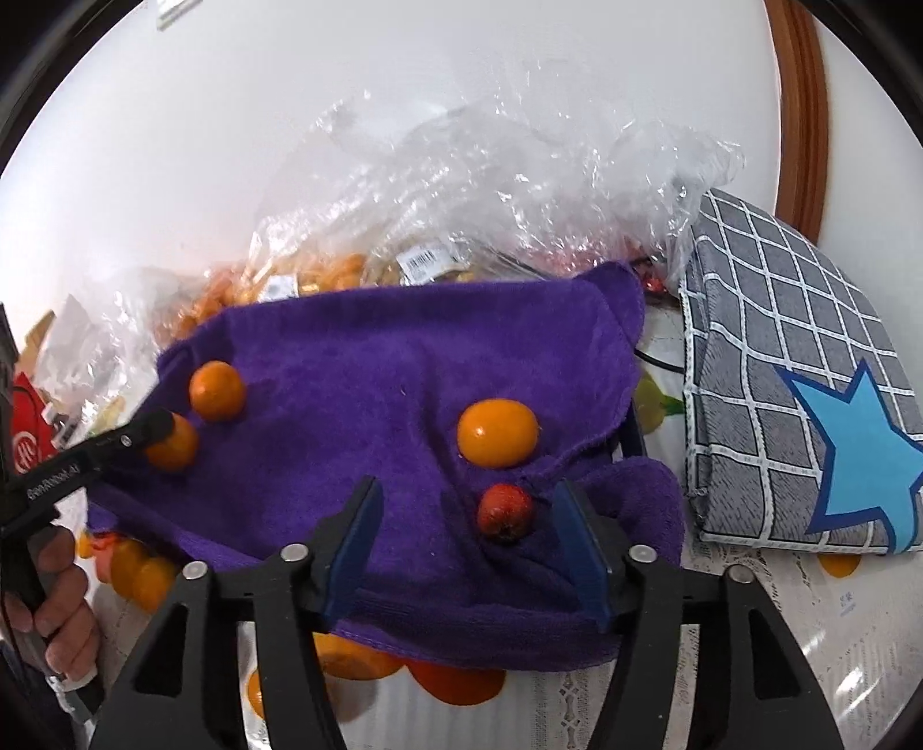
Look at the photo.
is the small red speckled fruit @ column 507, row 509 thinner than 0.011 metres across No.
Can you tell me whether the small red speckled fruit @ column 507, row 509 or the orange @ column 216, row 386 is closer to the camera? small red speckled fruit
